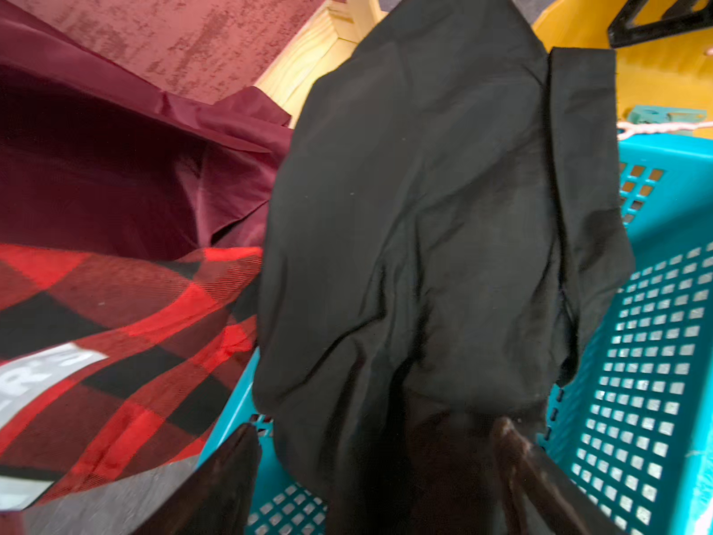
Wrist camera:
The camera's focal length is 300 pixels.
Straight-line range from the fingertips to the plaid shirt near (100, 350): 14 centimetres.
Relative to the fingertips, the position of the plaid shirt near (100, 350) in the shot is higher.
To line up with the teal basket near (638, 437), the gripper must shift right.
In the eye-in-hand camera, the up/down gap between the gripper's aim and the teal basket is 7 centimetres down.
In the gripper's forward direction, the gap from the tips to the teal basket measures 5 centimetres.
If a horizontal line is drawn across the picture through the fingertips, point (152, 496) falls below it.
